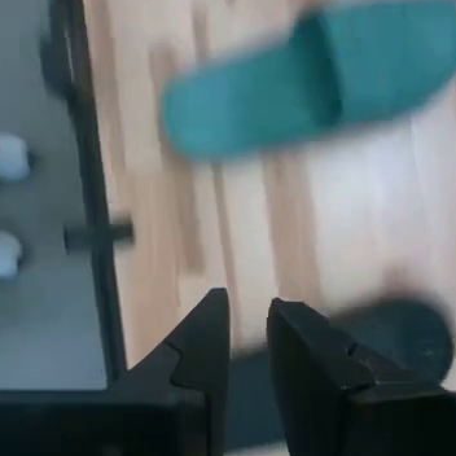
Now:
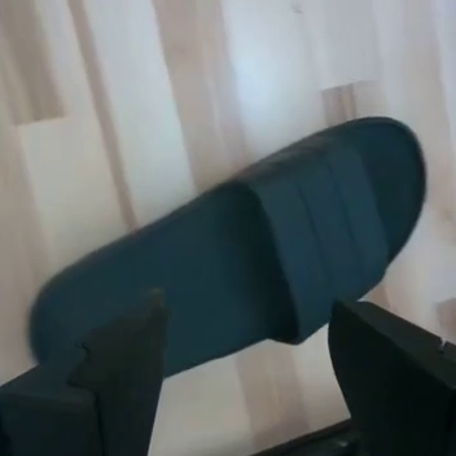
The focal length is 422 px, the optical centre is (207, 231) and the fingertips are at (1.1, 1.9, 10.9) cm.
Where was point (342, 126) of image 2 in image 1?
[387, 302]
